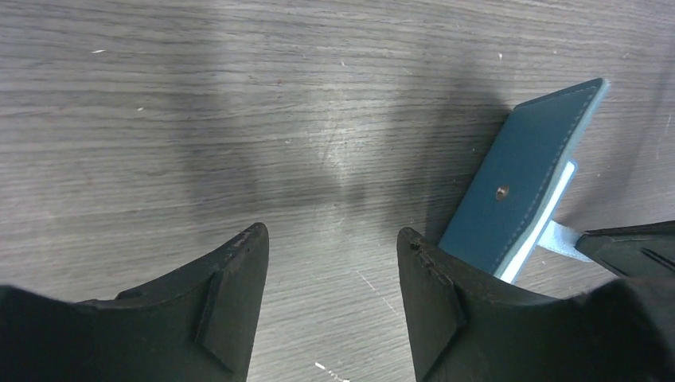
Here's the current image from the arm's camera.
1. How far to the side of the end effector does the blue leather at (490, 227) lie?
Right: 8.0 centimeters.
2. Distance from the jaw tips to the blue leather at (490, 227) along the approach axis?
1.6 centimeters.
